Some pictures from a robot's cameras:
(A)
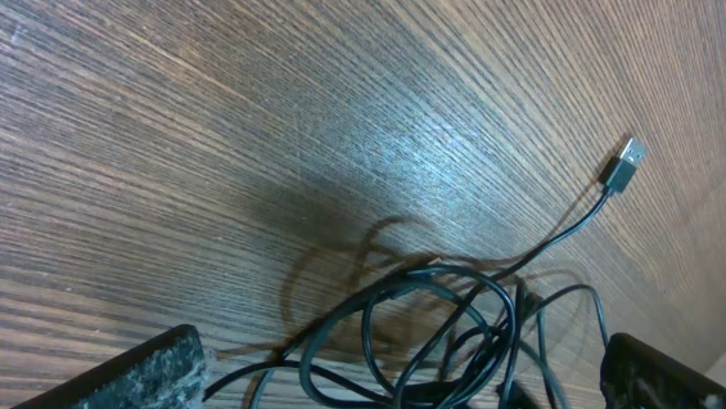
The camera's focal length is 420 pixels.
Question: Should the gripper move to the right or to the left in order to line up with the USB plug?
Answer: right

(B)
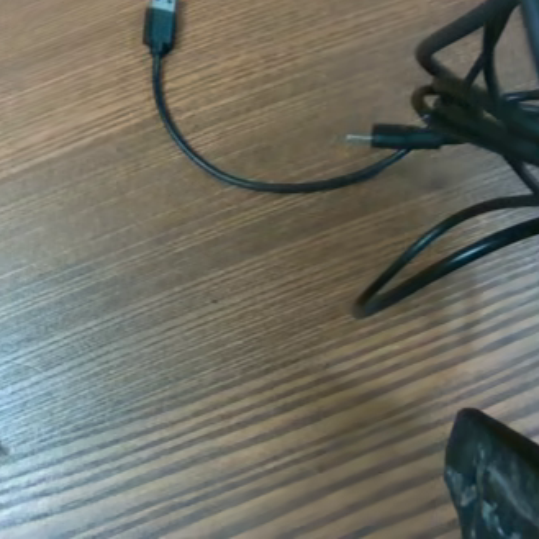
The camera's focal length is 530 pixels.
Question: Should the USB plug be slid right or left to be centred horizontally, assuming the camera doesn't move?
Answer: right

